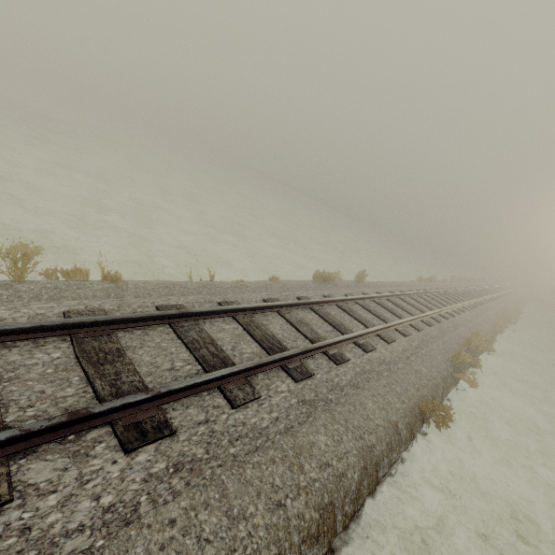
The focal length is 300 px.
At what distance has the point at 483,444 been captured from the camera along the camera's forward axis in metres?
8.07

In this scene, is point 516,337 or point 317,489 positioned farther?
point 516,337

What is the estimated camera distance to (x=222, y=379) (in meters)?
4.35

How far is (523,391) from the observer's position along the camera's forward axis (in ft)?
42.9

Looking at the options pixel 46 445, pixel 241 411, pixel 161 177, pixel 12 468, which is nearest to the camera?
pixel 12 468

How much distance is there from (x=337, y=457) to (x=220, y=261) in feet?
31.6

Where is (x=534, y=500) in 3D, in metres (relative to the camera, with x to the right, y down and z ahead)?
(5.99, 5.19, 6.82)

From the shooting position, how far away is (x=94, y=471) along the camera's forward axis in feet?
9.00

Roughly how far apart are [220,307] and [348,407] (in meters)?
3.04

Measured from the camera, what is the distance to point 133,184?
17782 mm

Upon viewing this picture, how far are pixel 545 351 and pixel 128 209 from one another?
2955 centimetres

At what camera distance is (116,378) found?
145 inches

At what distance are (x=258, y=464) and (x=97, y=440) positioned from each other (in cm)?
182

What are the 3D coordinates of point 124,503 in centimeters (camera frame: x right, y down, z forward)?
(-139, 205, 267)

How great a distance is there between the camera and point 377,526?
4.55m

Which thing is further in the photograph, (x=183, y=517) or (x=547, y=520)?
(x=547, y=520)

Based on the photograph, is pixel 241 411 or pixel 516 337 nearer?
pixel 241 411

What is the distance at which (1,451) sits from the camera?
2.54m

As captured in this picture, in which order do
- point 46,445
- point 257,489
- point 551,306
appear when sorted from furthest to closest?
point 551,306
point 257,489
point 46,445

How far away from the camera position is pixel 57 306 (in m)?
4.51

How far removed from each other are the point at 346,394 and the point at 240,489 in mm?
2909
